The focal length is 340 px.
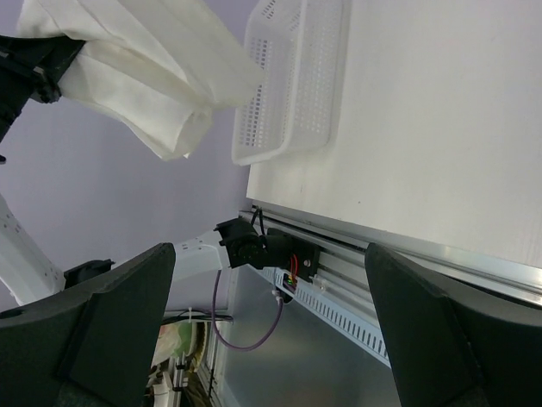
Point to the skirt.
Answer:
(149, 75)

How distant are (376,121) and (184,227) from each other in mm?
580

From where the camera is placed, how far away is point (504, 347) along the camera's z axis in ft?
0.200

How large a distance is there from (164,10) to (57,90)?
18.4 cm

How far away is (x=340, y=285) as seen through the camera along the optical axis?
53.5 centimetres

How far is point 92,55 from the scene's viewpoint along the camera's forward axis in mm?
466

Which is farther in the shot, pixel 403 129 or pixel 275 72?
pixel 275 72

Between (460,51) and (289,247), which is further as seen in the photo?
(289,247)

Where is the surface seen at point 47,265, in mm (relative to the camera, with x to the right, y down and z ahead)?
(-341, 94, 511)

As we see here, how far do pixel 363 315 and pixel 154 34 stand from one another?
474mm

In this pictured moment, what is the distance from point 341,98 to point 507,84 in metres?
0.282

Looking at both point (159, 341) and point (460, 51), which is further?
point (159, 341)

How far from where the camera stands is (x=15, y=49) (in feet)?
1.422

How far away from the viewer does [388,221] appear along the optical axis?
464 mm

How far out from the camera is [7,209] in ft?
1.559

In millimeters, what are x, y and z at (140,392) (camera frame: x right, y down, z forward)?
(-44, 64, 113)

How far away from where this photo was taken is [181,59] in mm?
447

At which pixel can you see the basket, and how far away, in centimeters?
[295,84], 52.1 centimeters

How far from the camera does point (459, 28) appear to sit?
398 millimetres
